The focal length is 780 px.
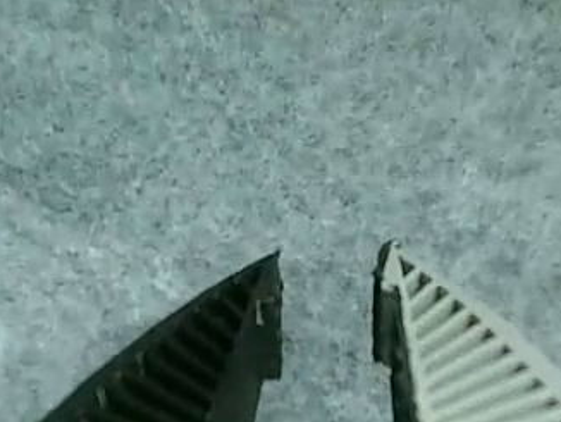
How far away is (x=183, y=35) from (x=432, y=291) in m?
0.07

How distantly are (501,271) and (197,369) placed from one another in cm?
7.5

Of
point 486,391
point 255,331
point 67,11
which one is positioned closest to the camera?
point 486,391

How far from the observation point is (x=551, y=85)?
0.15 meters

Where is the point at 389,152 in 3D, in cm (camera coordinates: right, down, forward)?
(2.2, -1.2, 15.3)

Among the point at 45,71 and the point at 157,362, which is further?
the point at 45,71

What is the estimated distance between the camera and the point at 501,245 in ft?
0.51

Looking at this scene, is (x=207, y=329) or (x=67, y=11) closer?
(x=207, y=329)

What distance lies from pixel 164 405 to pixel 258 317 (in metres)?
0.03

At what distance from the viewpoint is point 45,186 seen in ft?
0.50

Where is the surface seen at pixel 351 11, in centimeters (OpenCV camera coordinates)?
(1.4, -4.0, 15.2)

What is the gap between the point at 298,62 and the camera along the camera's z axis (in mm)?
152

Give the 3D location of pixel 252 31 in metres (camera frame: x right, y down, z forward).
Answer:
(-0.006, -0.035, 0.152)

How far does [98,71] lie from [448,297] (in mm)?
81

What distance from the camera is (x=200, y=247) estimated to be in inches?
6.02

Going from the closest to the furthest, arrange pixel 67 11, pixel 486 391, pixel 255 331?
pixel 486 391 < pixel 255 331 < pixel 67 11

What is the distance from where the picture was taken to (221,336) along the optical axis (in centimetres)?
11.2

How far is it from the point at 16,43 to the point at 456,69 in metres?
0.09

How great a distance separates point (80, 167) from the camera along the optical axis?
15.2 cm

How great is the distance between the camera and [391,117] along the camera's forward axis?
15.3cm

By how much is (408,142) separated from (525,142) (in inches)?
0.94

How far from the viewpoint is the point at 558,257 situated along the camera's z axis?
155 millimetres

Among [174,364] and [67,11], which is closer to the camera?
[174,364]
